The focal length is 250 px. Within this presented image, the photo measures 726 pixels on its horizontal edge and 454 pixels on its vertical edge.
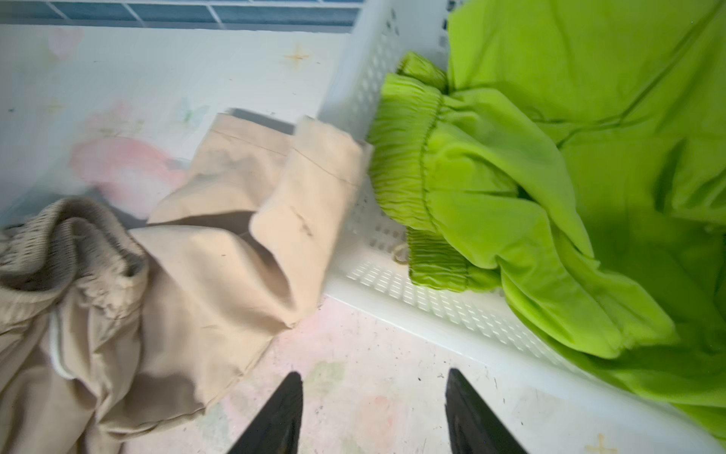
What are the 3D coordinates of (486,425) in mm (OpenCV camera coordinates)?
(31, 46, 67)

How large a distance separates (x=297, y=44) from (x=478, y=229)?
1.049ft

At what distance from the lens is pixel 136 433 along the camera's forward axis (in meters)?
0.23

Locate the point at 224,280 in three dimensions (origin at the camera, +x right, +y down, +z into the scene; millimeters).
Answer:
(-139, 40, 245)

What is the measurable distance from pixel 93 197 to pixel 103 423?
0.773ft

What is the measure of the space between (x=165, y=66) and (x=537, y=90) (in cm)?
43.3

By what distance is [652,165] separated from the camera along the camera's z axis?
8.82 inches

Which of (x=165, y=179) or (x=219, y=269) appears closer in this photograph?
(x=219, y=269)

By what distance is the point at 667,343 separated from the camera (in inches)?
5.80

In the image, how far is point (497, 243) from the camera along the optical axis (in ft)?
0.50

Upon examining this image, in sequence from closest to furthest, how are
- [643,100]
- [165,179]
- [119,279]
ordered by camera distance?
[643,100] → [119,279] → [165,179]

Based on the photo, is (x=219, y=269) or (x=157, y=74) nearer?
(x=219, y=269)

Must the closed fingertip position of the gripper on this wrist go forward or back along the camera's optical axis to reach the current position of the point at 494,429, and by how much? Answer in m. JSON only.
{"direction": "back", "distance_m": 0.028}

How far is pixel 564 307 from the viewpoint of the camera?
0.498 ft

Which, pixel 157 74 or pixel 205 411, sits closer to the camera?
pixel 205 411

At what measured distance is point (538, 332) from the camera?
0.537 ft

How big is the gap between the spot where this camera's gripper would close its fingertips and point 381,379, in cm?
17.7

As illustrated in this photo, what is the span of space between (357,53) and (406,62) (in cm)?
4.8

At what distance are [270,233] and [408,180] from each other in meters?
0.09

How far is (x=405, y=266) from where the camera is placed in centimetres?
25.2

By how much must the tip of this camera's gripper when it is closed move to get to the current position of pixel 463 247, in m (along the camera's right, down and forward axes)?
(0.061, -0.044, 0.069)

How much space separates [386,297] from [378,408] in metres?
0.14

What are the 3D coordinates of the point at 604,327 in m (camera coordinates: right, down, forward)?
(0.136, 0.049, 0.148)

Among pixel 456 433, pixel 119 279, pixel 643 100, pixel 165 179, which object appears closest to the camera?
pixel 456 433

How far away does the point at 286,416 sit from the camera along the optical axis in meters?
0.08

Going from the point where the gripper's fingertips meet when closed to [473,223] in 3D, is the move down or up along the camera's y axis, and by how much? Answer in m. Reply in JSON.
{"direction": "up", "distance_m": 0.058}

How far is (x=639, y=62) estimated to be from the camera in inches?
7.59
